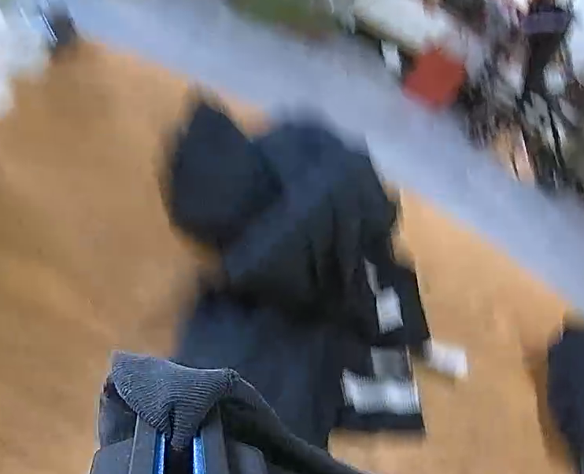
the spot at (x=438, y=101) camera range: 84.6 in
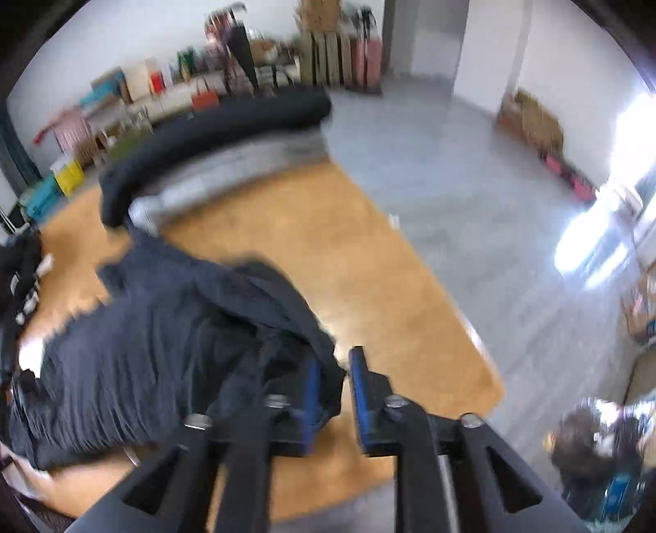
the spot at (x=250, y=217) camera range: 11.6 in
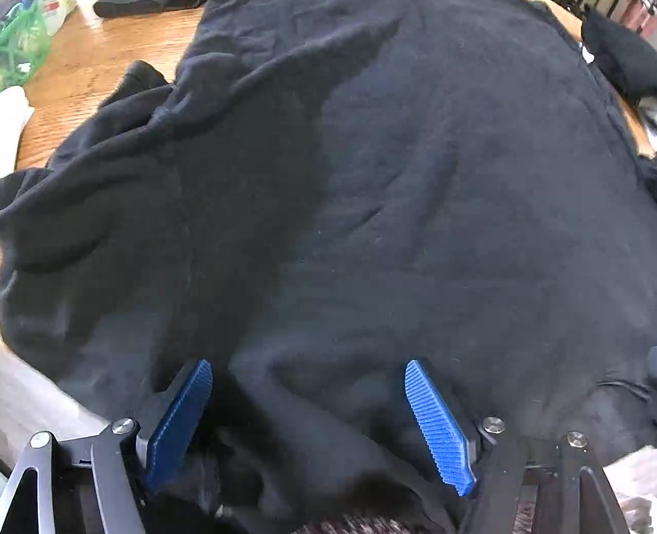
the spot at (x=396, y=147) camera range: 6.6 in
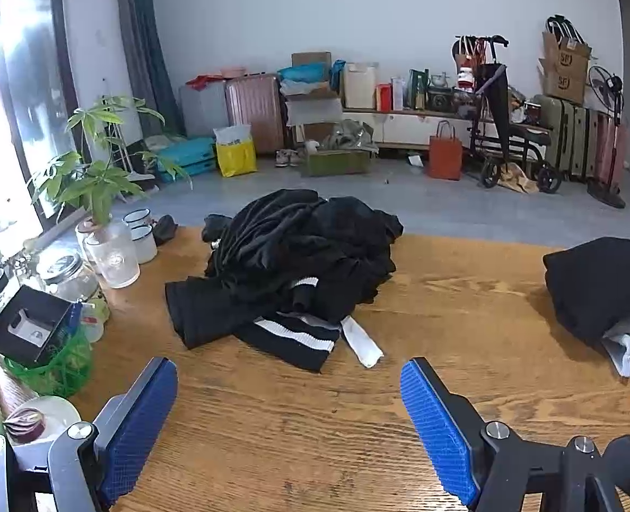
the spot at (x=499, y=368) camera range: 14.3 in
